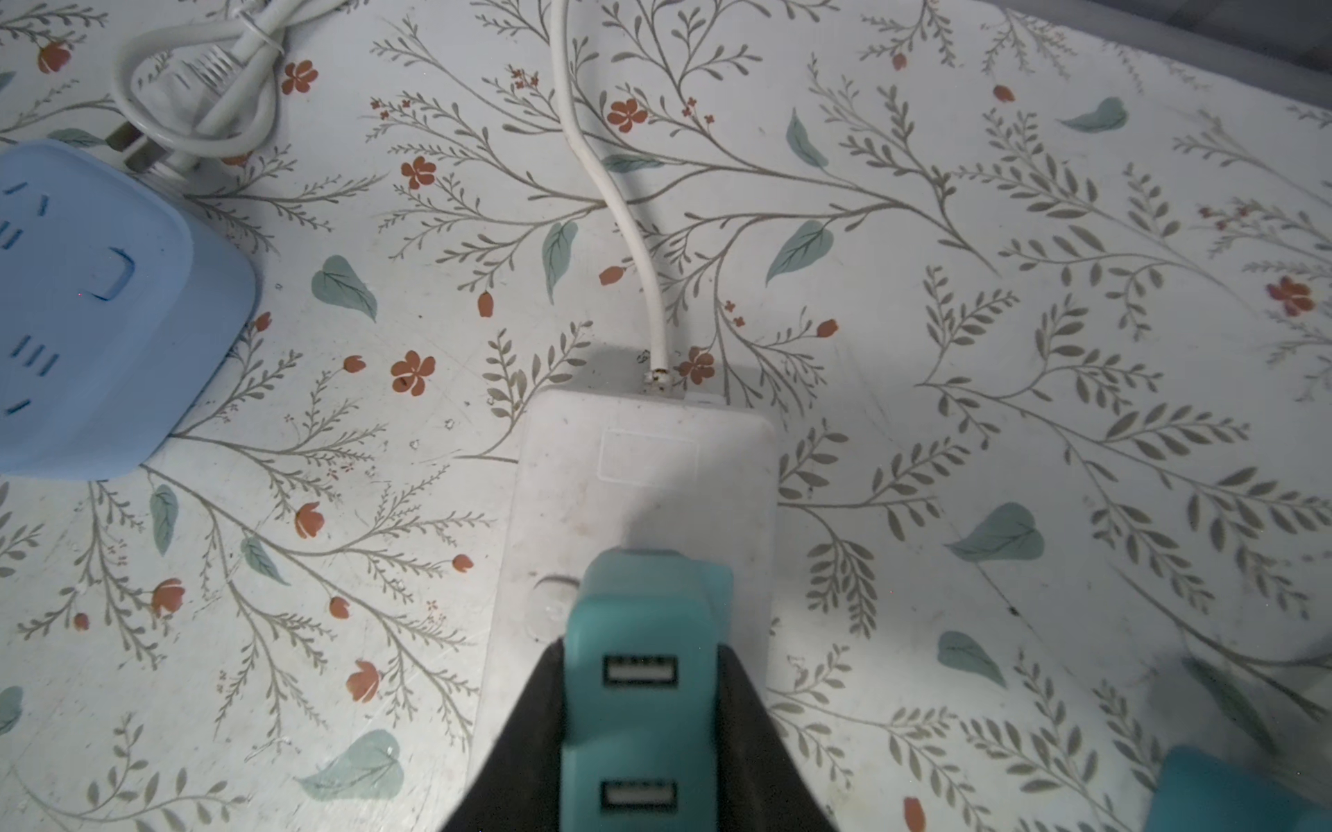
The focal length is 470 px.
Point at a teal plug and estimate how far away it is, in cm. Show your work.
Pixel: (649, 619)
Opposite edges: (565, 688), (716, 697)
Size in the image = sqrt((716 - 565)^2 + (697 - 688)^2) = 151 px
Actual size: about 2.5 cm
Depth = focal length * actual size / size in the image = 470 * 2.5 / 151 = 7.8 cm
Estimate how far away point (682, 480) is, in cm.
13.7
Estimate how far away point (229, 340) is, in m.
0.177
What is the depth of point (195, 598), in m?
0.164
